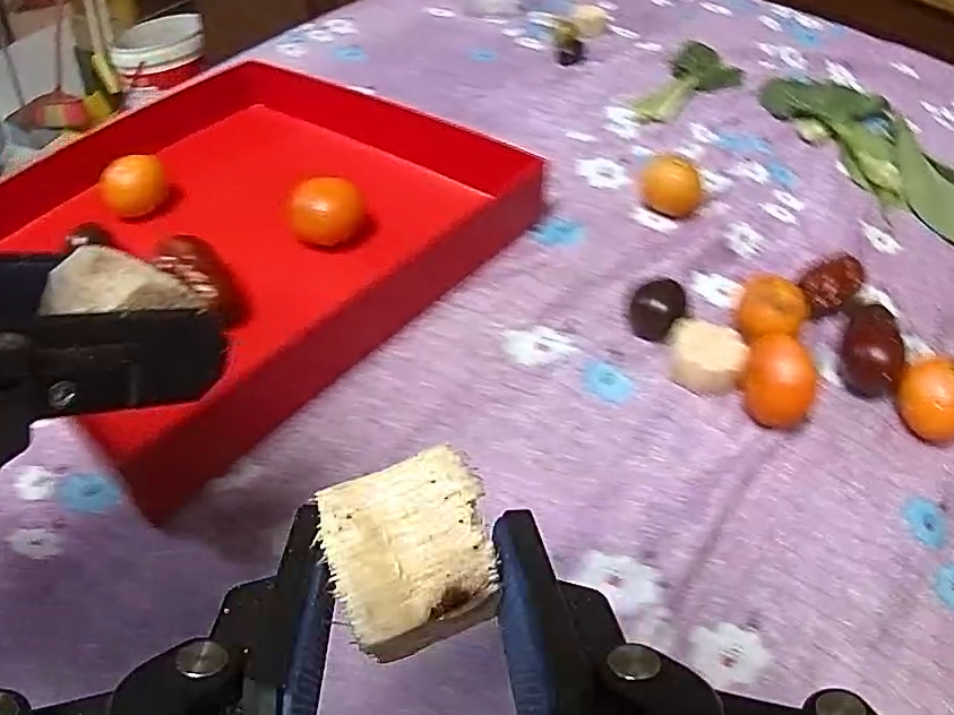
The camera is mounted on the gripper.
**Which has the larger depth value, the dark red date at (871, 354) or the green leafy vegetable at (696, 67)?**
The green leafy vegetable

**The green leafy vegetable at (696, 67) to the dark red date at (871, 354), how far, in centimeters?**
About 31.2 centimetres

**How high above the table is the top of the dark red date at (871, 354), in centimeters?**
About 2.4 centimetres

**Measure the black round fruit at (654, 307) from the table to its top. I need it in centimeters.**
About 1.8 centimetres

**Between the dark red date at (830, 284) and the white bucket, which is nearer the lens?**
The dark red date

